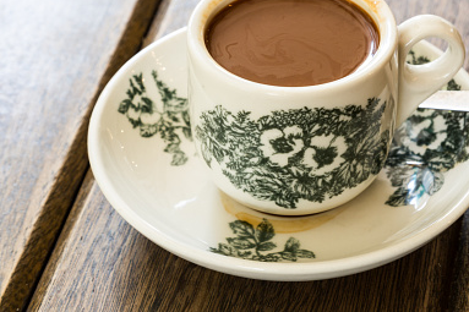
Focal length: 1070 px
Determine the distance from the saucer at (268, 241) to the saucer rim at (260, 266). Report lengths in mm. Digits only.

34

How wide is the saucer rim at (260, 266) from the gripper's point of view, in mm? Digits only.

117

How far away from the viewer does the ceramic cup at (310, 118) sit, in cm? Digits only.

34.9

